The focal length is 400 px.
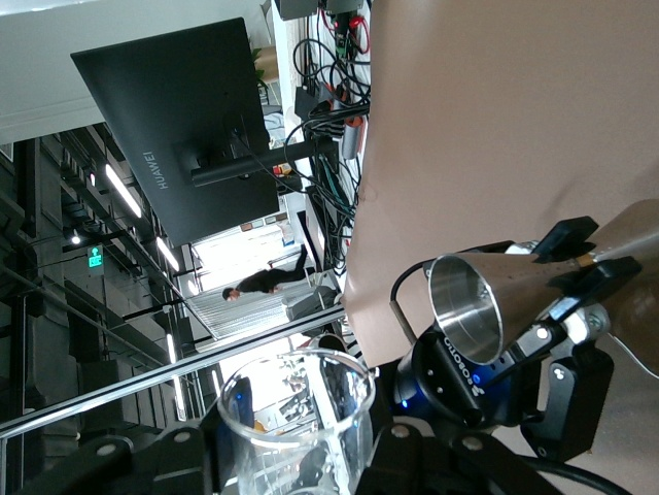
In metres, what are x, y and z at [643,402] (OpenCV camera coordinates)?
(0.229, 0.113, 0.291)

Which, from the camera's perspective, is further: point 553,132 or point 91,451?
point 553,132

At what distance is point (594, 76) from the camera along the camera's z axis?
9.90 inches

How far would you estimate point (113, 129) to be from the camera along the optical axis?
0.804 metres

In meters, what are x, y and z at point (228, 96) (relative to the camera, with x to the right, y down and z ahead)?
(-0.221, -0.324, 0.844)

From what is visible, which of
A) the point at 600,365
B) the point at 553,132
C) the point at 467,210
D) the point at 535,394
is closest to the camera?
the point at 600,365

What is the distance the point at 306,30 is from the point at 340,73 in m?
0.210

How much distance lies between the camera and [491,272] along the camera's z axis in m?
0.188

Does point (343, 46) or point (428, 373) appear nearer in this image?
point (428, 373)

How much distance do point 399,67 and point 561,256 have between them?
0.366 metres

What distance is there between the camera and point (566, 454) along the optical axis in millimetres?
229

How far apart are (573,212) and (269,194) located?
87.0 cm

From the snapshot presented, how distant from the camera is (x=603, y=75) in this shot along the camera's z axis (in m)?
0.245

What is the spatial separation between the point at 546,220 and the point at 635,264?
0.484ft

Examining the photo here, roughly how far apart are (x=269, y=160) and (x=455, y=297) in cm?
74.2

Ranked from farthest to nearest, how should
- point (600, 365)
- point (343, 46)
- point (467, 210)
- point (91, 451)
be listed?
point (343, 46)
point (467, 210)
point (600, 365)
point (91, 451)

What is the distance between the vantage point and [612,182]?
0.262 m

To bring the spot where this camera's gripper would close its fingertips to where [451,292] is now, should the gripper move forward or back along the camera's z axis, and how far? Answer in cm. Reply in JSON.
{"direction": "forward", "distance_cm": 6.5}

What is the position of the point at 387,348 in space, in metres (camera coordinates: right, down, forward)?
(0.135, 0.241, 0.972)

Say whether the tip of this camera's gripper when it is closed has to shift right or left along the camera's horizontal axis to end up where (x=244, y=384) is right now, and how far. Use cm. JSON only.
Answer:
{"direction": "left", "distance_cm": 2.2}

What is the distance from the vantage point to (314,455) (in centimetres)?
11.6

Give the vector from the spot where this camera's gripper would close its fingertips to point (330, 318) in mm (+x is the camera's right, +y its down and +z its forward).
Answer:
(3, 179, 1217)

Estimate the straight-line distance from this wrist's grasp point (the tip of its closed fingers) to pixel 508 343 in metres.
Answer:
0.101

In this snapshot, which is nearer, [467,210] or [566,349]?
[566,349]

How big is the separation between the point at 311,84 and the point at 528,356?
0.804 meters

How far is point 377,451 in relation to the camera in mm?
104

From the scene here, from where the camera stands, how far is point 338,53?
637mm
